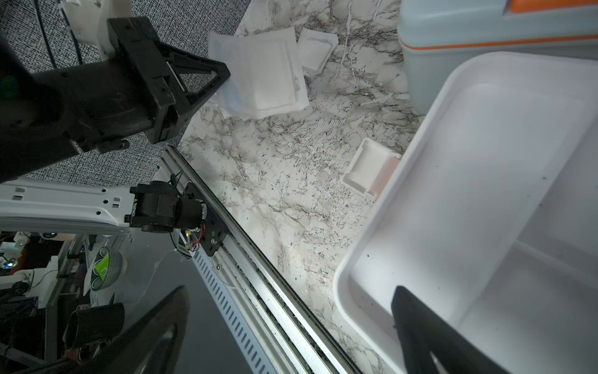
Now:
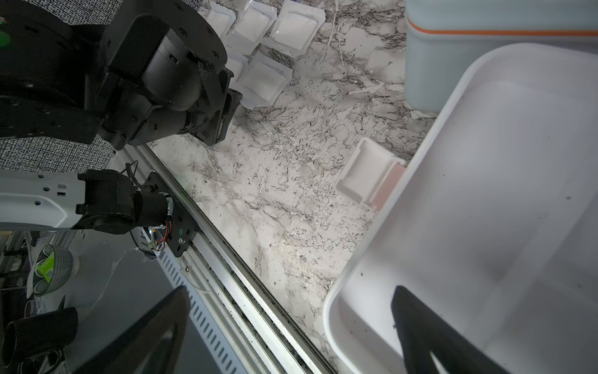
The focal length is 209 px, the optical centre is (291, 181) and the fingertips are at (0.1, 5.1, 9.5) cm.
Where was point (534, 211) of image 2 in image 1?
[513, 189]
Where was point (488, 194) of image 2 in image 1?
[475, 177]
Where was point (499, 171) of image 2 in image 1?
[484, 158]
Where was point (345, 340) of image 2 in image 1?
[356, 313]
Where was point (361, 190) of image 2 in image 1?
[365, 182]
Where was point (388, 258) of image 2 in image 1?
[390, 240]
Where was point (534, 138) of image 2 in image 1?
[513, 128]
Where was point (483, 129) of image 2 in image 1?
[469, 124]
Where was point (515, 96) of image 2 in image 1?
[495, 94]
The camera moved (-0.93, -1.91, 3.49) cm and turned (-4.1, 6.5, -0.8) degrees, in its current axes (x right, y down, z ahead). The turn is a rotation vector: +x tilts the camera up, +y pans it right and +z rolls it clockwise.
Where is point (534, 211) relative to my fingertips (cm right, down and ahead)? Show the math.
In image 1: (513, 189)
Lens distortion: small
With the camera's turn undone = (513, 189) rotated by (4.1, -6.5, 0.8) degrees = (468, 177)
Disparity in x = 468 - 534 = -66 px
Pixels from centre = 468 - 291 = 177 px
Depth = (focal length * move right - pixels from centre * move ahead) / disparity = (209 * (-0.93) - 177 * 3.49) / (-66) = (-194.37 - 617.73) / (-66) = -812.1 / (-66) = 12.3 cm
Right of the camera ≈ 14.4 cm
Down from the camera ≈ 1.6 cm
From the fingertips = (right, down, depth) - fingertips = (14.4, 1.6, 12.3) - (0.1, 5.1, 9.5) = (14.3, -3.5, 2.8) cm
Between the fingers? no
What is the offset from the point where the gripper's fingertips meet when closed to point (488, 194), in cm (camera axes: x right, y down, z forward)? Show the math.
In image 1: (475, 177)
Lens distortion: small
With the camera's turn undone = (475, 177) rotated by (4.1, -6.5, 0.8) degrees = (437, 165)
Disparity in x = 437 - 488 = -51 px
Pixels from centre = 437 - 291 = 146 px
Depth = (focal length * move right - pixels from centre * move ahead) / disparity = (209 * (-0.93) - 146 * 3.49) / (-51) = (-194.37 - 509.54) / (-51) = -703.91 / (-51) = 13.8 cm
Right of the camera = (x - centre x) * depth / focal length = (488 - 291) * 13.8 / 209 = 13.0 cm
Down from the camera = (y - centre y) * depth / focal length = (194 - 181) * 13.8 / 209 = 0.9 cm
From the fingertips = (right, down, depth) - fingertips = (13.0, 0.9, 13.8) - (0.1, 5.1, 9.5) = (12.9, -4.2, 4.3) cm
Between the fingers? no
